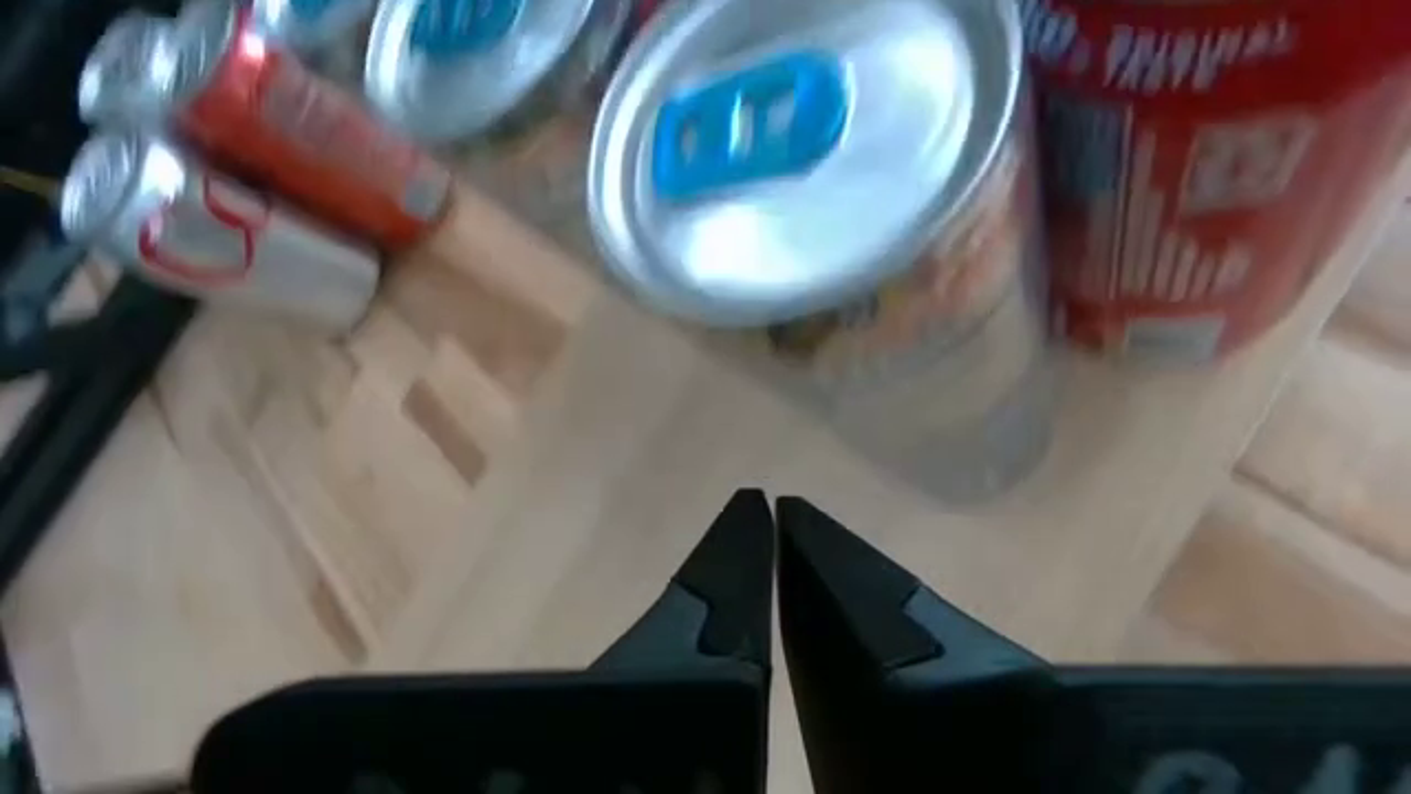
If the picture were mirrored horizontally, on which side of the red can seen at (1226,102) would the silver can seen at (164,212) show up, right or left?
Right

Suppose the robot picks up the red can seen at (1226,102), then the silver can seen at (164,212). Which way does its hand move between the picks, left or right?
Left

